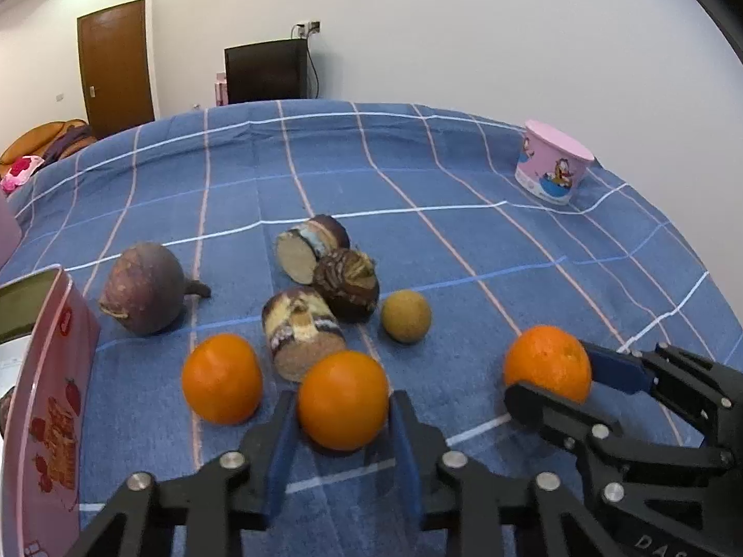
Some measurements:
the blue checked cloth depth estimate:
25.7 cm.
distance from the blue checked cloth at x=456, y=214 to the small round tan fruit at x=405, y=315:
15.7 cm.
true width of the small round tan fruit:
2.6 cm.
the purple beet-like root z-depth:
12.9 cm.
